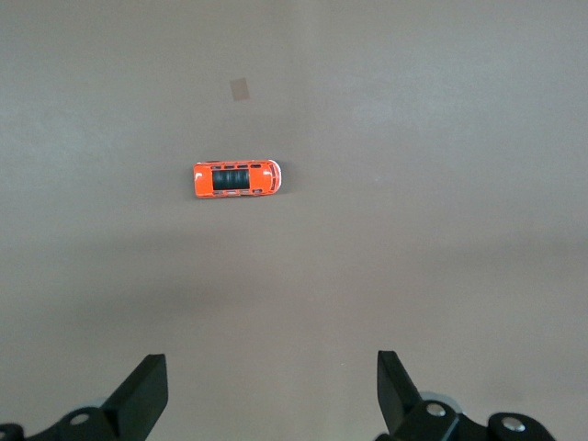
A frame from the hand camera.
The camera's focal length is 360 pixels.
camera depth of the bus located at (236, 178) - 19 inches
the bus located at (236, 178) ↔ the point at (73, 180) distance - 10 inches
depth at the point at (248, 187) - 20 inches
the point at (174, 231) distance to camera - 22 inches
